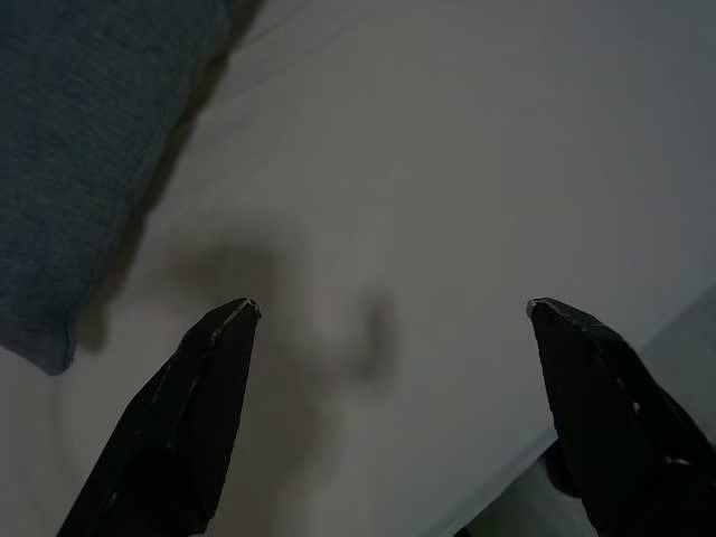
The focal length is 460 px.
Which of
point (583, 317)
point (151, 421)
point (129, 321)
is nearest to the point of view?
point (151, 421)

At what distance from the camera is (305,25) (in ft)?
1.035

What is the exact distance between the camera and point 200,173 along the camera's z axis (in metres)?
0.285

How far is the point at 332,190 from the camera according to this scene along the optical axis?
0.286 m

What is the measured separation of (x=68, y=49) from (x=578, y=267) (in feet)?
0.934

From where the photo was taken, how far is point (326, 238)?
27.9 cm

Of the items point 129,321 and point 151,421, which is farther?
point 129,321

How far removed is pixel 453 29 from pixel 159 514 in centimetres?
33.6

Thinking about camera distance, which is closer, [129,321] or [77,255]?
[77,255]

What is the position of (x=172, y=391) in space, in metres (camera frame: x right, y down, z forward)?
(-0.031, 0.020, 0.074)

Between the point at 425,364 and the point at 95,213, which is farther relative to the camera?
the point at 425,364

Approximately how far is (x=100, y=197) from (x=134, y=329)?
9.6 cm

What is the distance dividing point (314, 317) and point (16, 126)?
0.539 feet

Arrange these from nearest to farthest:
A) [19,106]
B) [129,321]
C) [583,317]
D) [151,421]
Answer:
[151,421] < [583,317] < [19,106] < [129,321]

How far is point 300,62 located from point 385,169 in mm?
97

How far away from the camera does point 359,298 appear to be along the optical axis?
0.891 feet

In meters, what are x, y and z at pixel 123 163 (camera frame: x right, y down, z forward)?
(-0.103, -0.045, 0.197)

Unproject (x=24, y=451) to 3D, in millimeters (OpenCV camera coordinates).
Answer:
(-185, 101, 249)

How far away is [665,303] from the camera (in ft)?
0.921

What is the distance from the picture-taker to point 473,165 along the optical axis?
0.963 ft

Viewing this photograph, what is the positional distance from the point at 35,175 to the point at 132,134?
1.58 inches

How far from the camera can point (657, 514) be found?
68mm

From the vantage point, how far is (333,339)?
0.873 feet
